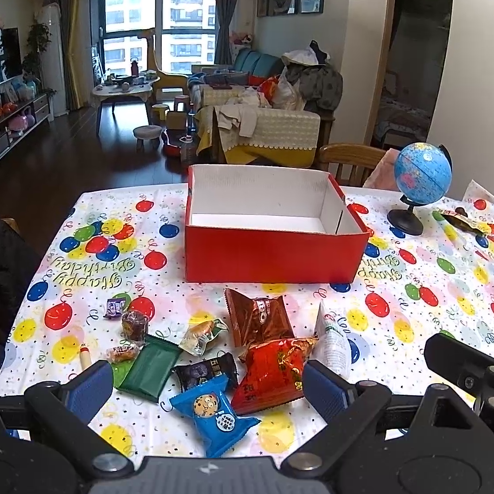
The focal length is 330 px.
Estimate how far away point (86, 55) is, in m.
3.722
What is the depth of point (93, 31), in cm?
358.1
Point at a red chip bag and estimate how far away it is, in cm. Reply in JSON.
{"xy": [270, 373], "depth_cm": 33.6}
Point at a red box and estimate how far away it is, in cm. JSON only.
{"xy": [273, 256], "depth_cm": 47.6}
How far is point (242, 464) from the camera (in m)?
0.059
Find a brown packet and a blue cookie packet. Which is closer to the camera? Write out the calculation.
Brown packet: pixel (258, 316), depth ≈ 41.2 cm
Blue cookie packet: pixel (213, 408), depth ≈ 32.5 cm
Compare the depths: 32.5 < 41.2
Closer: blue cookie packet
